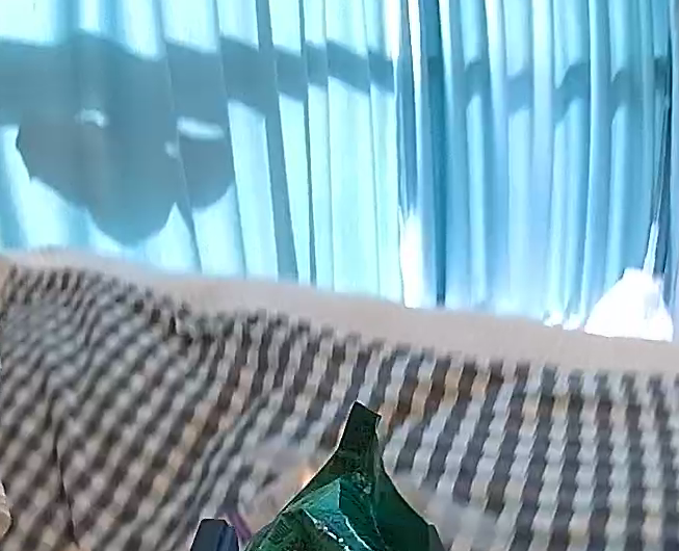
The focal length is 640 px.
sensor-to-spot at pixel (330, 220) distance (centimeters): 188
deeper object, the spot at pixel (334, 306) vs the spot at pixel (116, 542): spot at pixel (334, 306)
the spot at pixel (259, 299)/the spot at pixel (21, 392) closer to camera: spot at pixel (21, 392)
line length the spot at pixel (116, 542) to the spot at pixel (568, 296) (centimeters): 202
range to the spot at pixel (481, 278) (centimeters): 228
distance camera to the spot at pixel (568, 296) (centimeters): 214
